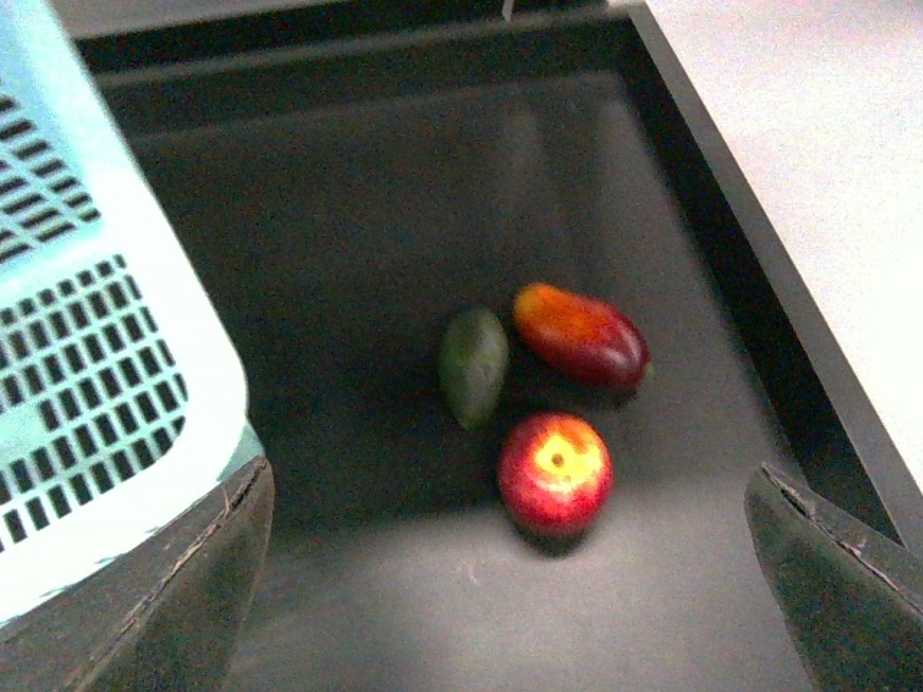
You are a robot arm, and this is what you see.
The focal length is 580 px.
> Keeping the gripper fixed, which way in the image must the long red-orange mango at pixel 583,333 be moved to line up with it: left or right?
left
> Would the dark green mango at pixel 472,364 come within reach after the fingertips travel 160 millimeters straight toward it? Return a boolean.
false
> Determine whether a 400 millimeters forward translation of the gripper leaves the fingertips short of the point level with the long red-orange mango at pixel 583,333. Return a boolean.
false
